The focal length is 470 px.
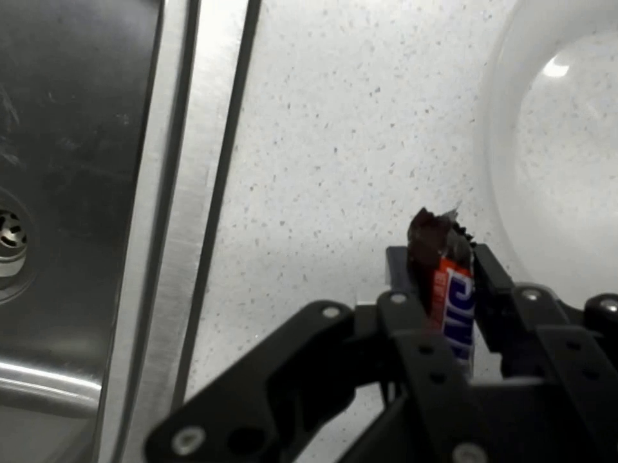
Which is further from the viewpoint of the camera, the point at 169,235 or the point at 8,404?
the point at 8,404

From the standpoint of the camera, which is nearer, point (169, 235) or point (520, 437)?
point (520, 437)

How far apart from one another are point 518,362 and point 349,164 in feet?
0.614

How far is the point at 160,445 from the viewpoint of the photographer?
0.270 ft

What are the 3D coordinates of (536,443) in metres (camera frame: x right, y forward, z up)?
(0.040, 0.079, -0.037)

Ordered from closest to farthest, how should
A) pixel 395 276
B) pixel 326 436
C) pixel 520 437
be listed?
pixel 520 437
pixel 395 276
pixel 326 436

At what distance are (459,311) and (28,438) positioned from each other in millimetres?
392

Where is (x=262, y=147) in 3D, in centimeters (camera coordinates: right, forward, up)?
(-2.8, 28.7, 5.0)

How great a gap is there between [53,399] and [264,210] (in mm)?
269

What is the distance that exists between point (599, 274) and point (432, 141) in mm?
140

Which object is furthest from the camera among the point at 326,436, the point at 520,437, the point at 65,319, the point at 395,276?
the point at 65,319

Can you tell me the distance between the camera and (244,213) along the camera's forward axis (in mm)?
296

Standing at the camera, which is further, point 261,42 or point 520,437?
point 261,42

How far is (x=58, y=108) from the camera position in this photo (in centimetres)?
35.6

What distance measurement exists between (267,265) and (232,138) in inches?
3.19

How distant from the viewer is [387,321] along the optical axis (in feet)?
0.384

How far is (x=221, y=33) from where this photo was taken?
27.0 centimetres

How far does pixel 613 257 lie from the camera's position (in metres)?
0.290

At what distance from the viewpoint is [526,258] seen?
29.0 cm

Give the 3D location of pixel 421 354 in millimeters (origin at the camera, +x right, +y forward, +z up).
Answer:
(23, 96, -25)

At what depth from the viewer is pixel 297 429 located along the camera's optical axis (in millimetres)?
105

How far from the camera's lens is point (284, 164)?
0.946ft

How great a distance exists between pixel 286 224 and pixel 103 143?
0.535 ft
